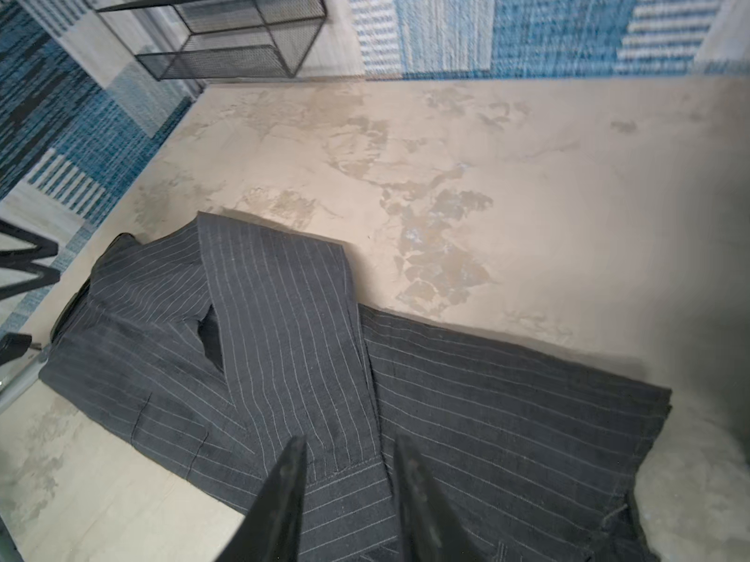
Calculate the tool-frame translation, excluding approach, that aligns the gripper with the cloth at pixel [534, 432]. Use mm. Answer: right by 129 millimetres; down by 98 millimetres
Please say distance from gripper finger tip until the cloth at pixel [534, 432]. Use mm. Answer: 183 millimetres
